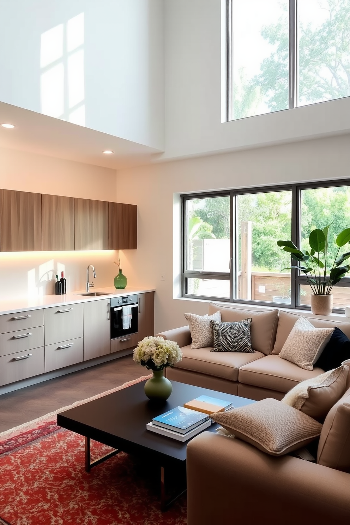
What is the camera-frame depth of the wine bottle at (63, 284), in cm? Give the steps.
Edges: (62, 271), (64, 294)
Real span across the line of sight ≈ 30.2 cm
Span in the image = √((64 - 62)² + (294 - 271)²) = 23 px
Focal length ≈ 400 px
Distance = focal length × real span / span in the image = 400 × 30.2 / 23 = 525.2 cm
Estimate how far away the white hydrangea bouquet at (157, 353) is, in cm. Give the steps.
Edges: (133, 353), (181, 353)
Real span across the line of sight ≈ 31.9 cm
Span in the image = 181 - 133 = 48 px
Distance = focal length × real span / span in the image = 400 × 31.9 / 48 = 265.8 cm
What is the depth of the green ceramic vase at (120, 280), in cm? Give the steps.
Edges: (120, 268), (120, 289)
Real span across the line of sight ≈ 29.5 cm
Span in the image = 289 - 268 = 21 px
Distance = focal length × real span / span in the image = 400 × 29.5 / 21 = 561.9 cm
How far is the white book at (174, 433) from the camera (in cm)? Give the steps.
Edges: (146, 427), (210, 425)
Real span across the line of sight ≈ 37.0 cm
Span in the image = √((210 - 146)² + (427 - 425)²) = 64 px
Distance = focal length × real span / span in the image = 400 × 37.0 / 64 = 231.2 cm
